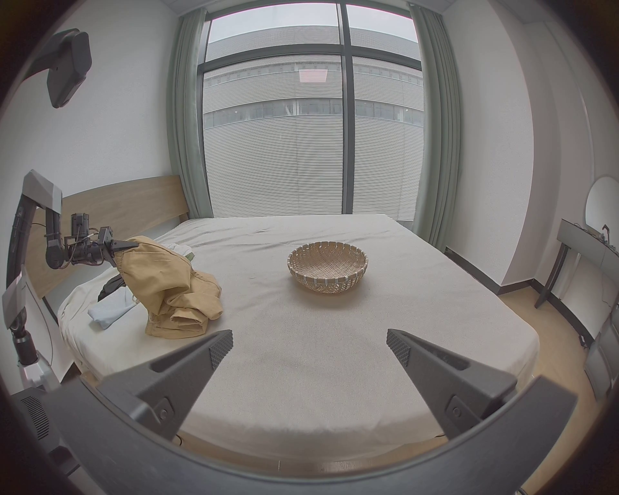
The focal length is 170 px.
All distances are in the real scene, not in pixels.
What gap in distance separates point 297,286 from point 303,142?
1366 mm

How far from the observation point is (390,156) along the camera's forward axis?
1.292m

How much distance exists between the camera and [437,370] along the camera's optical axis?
4.8 cm

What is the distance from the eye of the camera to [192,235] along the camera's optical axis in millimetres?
1054

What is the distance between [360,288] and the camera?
51.4 centimetres

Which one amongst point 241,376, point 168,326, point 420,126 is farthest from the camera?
point 420,126

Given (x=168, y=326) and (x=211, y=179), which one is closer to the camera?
(x=168, y=326)

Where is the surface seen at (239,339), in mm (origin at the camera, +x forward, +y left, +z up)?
(356, 168, -220)

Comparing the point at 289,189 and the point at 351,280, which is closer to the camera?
the point at 351,280

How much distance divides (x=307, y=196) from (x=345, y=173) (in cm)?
41.0

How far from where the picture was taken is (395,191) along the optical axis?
1.418 metres

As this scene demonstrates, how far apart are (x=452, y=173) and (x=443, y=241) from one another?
2.167 ft

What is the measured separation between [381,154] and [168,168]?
2017 mm

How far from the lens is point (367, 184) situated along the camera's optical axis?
1.411m

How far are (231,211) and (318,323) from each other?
1544 millimetres

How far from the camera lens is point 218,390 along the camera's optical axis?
0.238m

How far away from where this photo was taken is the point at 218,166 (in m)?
1.429

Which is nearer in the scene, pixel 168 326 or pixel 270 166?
pixel 168 326

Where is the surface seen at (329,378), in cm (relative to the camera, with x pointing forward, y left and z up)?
(27.1, -4.0, -25.1)

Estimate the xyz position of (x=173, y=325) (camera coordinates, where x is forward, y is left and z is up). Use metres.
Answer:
(0.346, 0.362, -0.207)

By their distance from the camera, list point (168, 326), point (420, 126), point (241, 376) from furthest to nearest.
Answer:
point (420, 126), point (168, 326), point (241, 376)

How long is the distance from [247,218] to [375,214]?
1172mm

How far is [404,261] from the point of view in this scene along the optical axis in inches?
26.15
